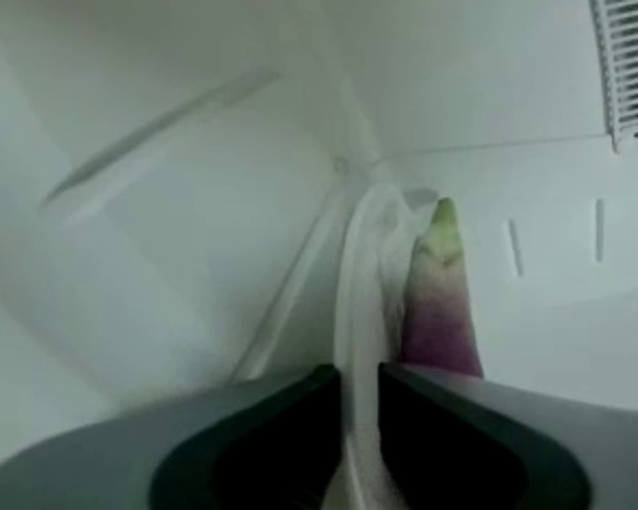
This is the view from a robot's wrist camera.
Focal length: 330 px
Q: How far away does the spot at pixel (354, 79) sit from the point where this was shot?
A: 174 mm, roughly.
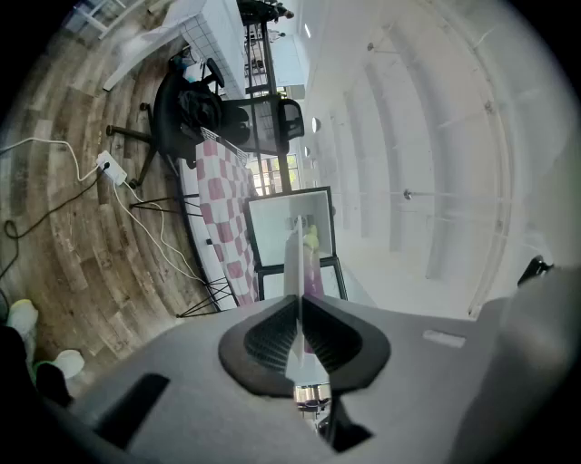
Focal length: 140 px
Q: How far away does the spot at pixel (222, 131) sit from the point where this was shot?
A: 810 mm, roughly.
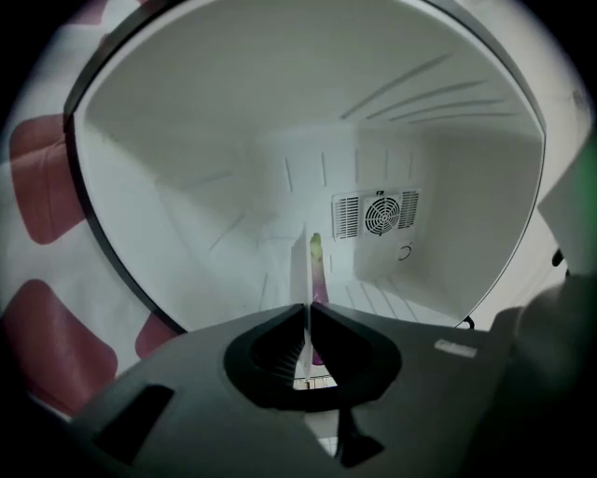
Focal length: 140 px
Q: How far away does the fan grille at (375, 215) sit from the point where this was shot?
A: 277 mm, roughly.
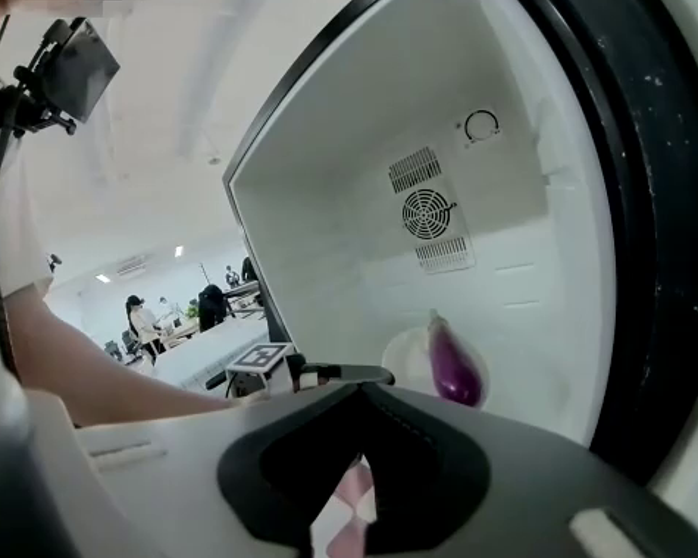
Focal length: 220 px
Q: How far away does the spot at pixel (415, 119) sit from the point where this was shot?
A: 275 mm, roughly.
